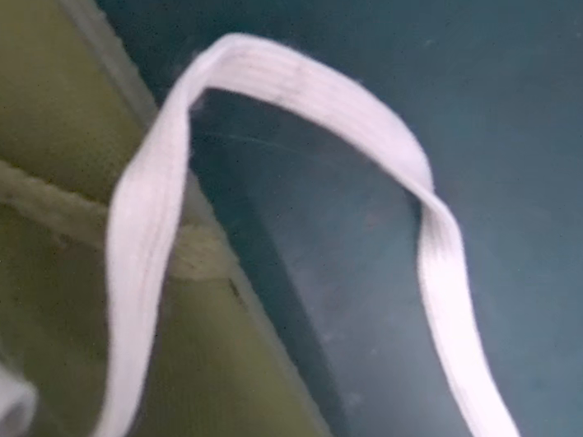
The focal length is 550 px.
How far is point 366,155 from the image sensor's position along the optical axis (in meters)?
0.133

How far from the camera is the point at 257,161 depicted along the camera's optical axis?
128mm

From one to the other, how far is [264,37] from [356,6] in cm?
1.9

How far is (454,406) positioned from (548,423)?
0.85 inches

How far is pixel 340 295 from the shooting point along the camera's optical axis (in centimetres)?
14.8

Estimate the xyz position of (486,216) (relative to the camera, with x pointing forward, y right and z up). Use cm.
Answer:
(14.5, 4.0, 0.1)

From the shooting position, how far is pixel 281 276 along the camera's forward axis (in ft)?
0.466

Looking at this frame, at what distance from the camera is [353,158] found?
133 millimetres

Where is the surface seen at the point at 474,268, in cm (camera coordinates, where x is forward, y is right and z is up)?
(15.0, 3.9, -1.0)

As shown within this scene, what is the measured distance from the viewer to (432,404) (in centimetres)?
16.8

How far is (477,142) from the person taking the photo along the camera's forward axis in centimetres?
13.8

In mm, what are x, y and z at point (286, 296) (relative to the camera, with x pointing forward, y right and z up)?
(145, -2, -17)

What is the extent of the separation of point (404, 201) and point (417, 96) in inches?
0.90

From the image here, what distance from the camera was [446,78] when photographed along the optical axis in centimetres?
13.0

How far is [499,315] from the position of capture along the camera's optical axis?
15.7cm
